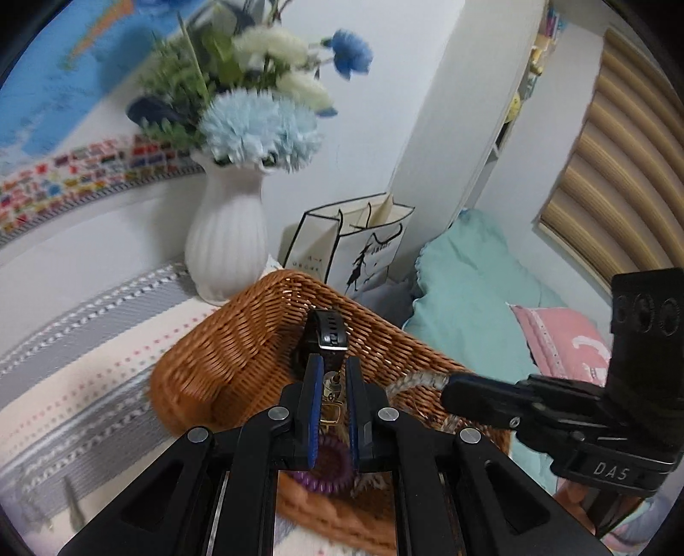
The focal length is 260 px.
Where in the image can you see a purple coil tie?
(329, 471)

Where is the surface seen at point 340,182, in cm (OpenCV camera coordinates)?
(0.8, -22.3, 50.5)

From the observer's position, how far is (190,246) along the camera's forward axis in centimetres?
23.2

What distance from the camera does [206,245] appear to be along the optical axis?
0.222m

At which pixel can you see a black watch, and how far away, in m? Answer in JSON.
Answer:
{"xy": [327, 331], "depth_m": 0.207}

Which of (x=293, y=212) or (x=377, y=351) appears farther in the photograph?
(x=293, y=212)

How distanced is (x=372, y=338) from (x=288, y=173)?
0.282 metres

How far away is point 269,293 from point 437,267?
38.7 centimetres

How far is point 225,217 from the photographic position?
214 millimetres

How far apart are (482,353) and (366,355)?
217mm

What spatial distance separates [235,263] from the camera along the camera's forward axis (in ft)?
0.788

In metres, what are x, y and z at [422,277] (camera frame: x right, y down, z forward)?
(0.135, -0.023, 0.399)

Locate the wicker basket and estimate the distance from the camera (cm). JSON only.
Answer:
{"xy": [240, 342], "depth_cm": 22.3}

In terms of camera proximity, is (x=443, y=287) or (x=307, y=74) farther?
(x=443, y=287)

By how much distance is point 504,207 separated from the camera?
1.040m

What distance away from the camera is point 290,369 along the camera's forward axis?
24.1cm

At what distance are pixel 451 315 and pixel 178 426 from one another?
0.344 metres

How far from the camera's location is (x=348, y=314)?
0.258m

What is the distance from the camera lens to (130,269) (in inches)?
9.60

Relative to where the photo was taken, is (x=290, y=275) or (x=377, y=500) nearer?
(x=377, y=500)
